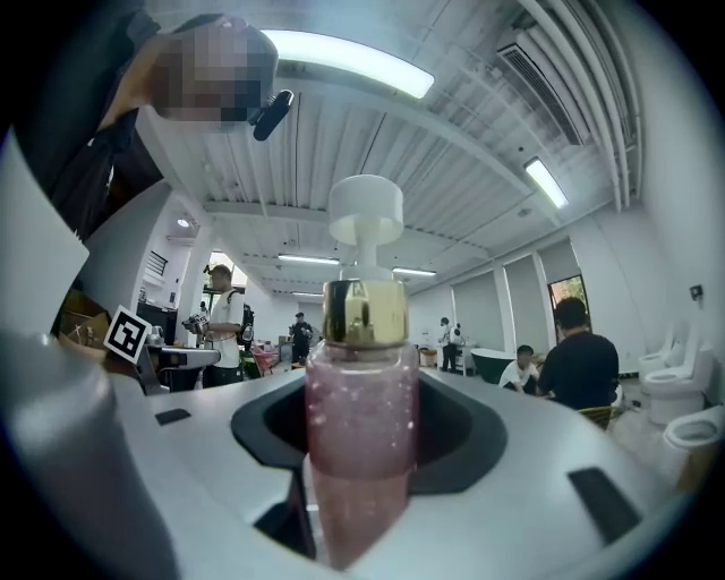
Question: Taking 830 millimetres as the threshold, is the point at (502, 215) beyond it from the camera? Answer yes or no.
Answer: Yes

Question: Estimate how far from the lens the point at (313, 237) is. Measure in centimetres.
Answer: 305.3 centimetres

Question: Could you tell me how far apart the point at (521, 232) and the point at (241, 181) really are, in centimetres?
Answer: 474.9 centimetres

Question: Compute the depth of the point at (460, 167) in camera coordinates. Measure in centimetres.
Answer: 155.8 centimetres

